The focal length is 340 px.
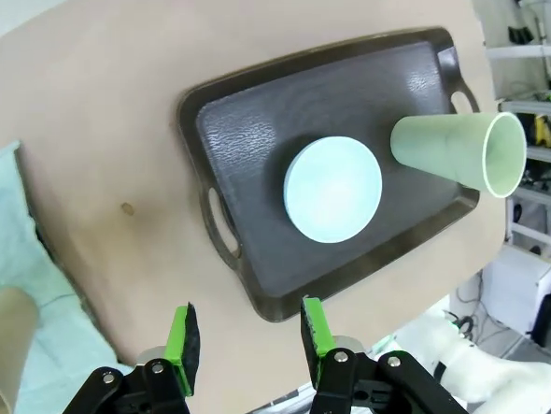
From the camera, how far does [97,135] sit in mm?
310

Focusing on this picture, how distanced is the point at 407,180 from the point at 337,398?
16.02 inches

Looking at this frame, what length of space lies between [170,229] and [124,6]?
0.816ft

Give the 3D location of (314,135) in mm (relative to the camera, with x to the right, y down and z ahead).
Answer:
(45, -83, 384)

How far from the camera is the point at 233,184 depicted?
1.205 ft

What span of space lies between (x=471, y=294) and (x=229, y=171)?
225.4 cm

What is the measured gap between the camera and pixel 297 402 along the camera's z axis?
679 millimetres

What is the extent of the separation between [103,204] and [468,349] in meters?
0.681

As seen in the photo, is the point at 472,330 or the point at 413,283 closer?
the point at 413,283

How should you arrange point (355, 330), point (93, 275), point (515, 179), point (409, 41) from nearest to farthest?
point (515, 179)
point (93, 275)
point (409, 41)
point (355, 330)

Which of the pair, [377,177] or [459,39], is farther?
[459,39]

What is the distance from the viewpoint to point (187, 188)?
355 mm

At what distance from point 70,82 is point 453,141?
0.394 metres

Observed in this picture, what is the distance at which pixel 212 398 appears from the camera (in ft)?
1.410

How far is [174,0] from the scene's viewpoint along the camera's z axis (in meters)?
0.301

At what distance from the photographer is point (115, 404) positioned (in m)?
0.085

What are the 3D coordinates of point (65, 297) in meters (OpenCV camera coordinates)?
(-0.234, 0.099, 0.319)

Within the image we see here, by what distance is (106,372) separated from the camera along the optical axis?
0.091 metres

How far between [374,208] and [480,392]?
454 millimetres

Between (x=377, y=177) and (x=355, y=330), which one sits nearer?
(x=377, y=177)

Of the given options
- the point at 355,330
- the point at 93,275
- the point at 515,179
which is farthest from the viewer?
the point at 355,330

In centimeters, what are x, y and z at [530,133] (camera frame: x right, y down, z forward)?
(154.4, -45.9, 160.8)

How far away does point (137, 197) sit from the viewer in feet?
1.111
